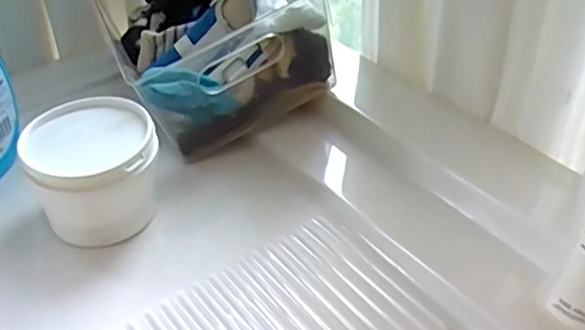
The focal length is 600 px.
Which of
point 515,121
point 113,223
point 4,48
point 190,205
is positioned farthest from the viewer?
point 4,48

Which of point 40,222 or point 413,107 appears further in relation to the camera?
point 413,107

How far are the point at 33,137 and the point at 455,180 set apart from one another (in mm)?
531

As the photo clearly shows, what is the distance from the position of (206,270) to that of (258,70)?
291 mm

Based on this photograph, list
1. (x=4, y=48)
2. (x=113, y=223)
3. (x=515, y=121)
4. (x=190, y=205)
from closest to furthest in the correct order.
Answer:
1. (x=113, y=223)
2. (x=515, y=121)
3. (x=190, y=205)
4. (x=4, y=48)

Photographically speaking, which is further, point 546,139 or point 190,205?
point 190,205

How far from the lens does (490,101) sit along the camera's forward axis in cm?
68.0

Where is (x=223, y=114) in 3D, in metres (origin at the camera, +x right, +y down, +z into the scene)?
(-0.079, -0.058, 0.688)

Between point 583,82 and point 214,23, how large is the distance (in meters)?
0.40

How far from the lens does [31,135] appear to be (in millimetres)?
601

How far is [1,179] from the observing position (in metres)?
0.68

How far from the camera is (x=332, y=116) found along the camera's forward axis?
2.447 feet

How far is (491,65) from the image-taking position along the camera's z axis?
65.4 cm

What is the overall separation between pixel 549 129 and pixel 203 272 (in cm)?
46.3

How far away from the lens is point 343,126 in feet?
2.50

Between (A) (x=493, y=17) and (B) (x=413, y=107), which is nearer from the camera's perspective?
(A) (x=493, y=17)

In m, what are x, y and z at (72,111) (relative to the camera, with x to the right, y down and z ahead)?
(-0.229, -0.055, 0.628)

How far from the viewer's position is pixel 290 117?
2.394ft

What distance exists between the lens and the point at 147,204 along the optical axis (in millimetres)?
607

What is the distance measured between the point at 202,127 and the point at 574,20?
39.3 cm

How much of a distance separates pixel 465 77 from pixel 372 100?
17.8 cm

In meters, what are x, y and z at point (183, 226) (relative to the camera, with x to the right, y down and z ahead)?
(-0.137, 0.077, 0.756)

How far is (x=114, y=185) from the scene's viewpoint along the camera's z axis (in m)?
0.56
